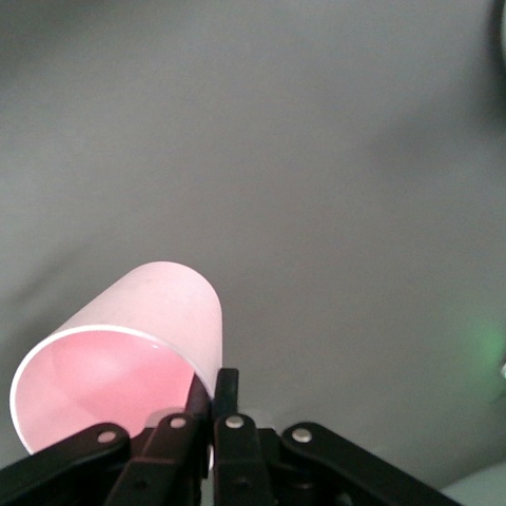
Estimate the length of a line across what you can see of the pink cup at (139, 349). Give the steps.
Actual span ≈ 9.2 cm
Edge pixels: (11, 414), (219, 309)
Span in pixels = √((219 - 11)² + (414 - 309)²) = 233 px
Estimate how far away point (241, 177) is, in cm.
56.8
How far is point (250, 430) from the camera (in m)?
0.116
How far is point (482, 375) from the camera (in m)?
0.699
